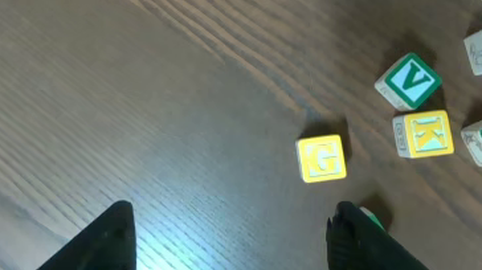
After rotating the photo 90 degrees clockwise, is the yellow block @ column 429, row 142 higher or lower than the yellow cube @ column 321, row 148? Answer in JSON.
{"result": "lower"}

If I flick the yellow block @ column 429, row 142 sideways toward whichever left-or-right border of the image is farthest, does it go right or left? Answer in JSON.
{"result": "left"}

